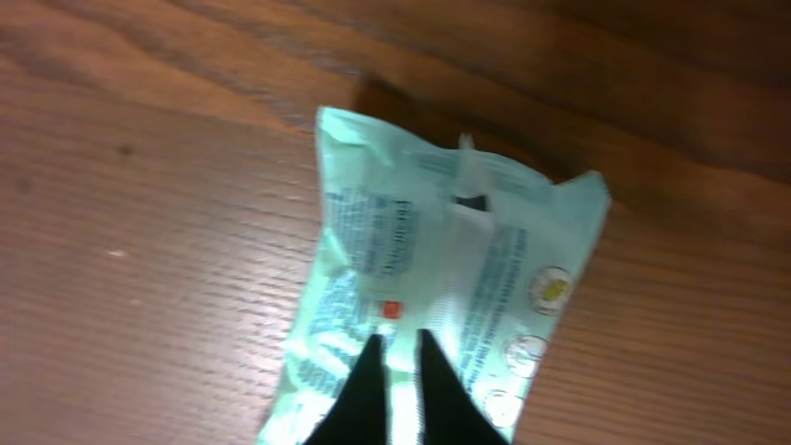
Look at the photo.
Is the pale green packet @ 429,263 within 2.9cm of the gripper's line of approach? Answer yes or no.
yes

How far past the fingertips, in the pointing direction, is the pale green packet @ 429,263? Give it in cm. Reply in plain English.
3.0cm ahead.

